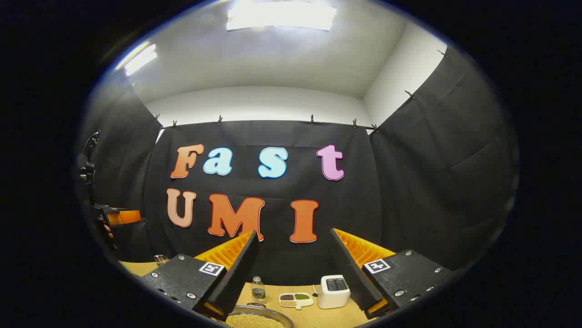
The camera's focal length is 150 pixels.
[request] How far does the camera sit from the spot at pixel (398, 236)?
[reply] about 59 cm
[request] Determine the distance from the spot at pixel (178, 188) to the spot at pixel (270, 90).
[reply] about 200 cm
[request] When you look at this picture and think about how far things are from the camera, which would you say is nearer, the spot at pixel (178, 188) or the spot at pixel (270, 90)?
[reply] the spot at pixel (178, 188)
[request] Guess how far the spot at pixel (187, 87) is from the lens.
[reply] about 174 cm
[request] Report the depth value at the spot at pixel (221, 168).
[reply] about 84 cm
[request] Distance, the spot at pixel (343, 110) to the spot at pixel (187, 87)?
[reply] about 278 cm
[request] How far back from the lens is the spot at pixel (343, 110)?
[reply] about 198 cm
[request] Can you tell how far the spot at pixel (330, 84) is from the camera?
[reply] about 197 cm
